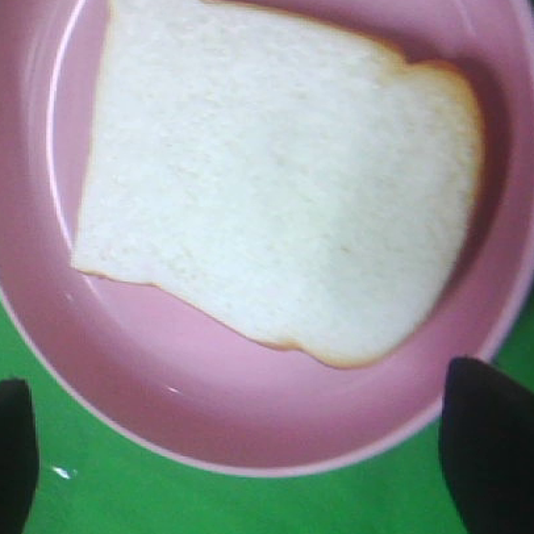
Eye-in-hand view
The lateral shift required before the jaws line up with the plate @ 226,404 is 0.3 cm to the right.
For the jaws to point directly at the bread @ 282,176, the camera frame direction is up.
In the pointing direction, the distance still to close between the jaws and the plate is 10.5 cm.
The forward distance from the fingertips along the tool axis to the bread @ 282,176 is 8.8 cm.
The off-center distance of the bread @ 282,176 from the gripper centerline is 1.9 cm to the right.
